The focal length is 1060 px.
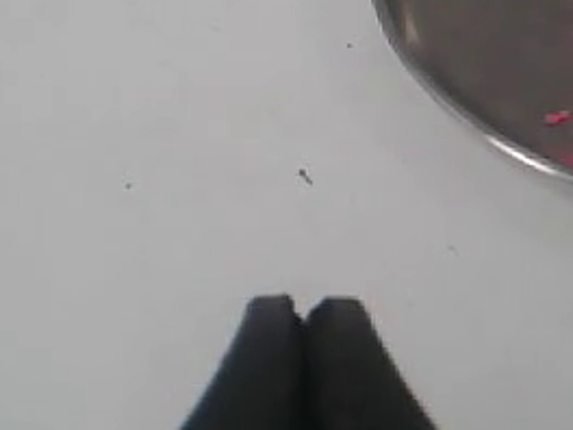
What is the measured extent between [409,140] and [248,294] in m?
0.073

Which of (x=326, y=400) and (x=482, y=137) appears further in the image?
(x=482, y=137)

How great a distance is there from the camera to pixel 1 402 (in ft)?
0.920

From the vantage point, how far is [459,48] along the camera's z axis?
1.143 feet

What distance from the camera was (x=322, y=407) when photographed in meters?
0.094

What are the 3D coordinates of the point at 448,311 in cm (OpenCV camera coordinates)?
(4.2, 2.4, 27.9)

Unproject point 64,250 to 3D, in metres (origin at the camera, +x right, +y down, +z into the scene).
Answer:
(-0.064, 0.010, 0.314)

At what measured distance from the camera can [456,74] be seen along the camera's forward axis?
33.9 cm

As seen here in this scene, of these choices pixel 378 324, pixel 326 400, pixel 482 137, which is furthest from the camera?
pixel 482 137

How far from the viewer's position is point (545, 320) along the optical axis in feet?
0.896

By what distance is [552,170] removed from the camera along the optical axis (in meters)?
0.294

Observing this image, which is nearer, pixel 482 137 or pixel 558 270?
pixel 558 270

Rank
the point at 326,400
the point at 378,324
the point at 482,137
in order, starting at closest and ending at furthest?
the point at 326,400 < the point at 378,324 < the point at 482,137

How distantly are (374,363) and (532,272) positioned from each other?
0.634 feet

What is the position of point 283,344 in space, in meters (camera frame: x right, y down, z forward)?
(0.000, 0.012, 0.105)

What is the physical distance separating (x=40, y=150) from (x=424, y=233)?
0.130m

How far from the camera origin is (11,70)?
0.380 m

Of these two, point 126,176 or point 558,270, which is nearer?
point 558,270

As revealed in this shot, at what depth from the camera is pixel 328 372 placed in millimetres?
99

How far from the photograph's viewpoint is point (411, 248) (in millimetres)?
296

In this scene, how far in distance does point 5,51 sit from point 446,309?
0.199 meters

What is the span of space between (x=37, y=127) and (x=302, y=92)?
8.9 centimetres

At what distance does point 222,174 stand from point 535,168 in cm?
9.3
